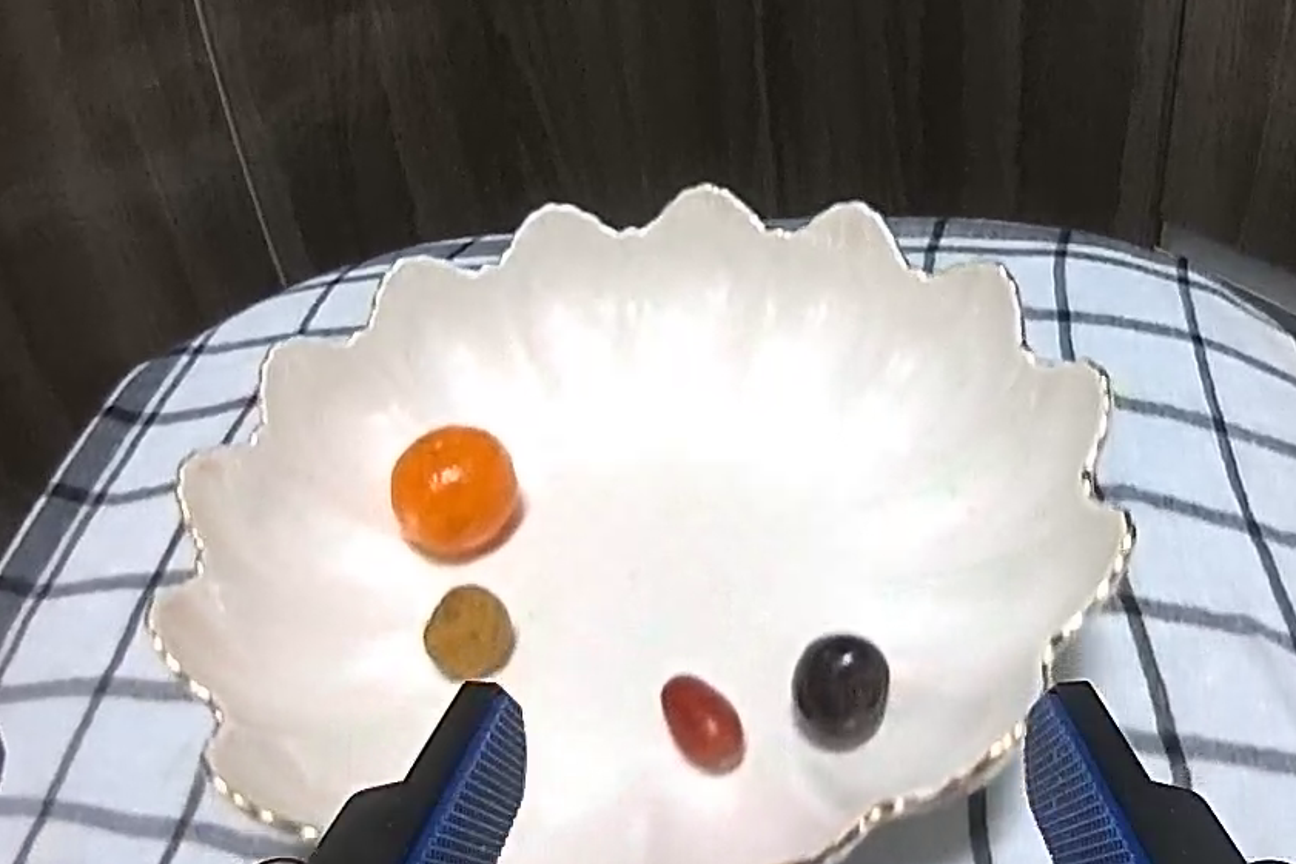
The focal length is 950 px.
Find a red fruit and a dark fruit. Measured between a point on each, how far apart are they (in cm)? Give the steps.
Red fruit: at (703, 721), depth ~ 24.6 cm
Dark fruit: at (840, 687), depth ~ 24.3 cm
Offset in the image plane ~ 3.8 cm
Depth offset = 24.6 - 24.3 = 0.3 cm
Distance = sqrt(offset in the image plane**2 + depth offset**2) = sqrt(3.8**2 + 0.3**2) = 3.8 cm
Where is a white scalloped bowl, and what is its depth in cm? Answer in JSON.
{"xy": [763, 362], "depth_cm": 36.1}
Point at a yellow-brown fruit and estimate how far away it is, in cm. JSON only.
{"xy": [469, 629], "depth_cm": 26.7}
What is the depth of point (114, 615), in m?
0.299
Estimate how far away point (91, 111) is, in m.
0.441
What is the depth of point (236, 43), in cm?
48.8
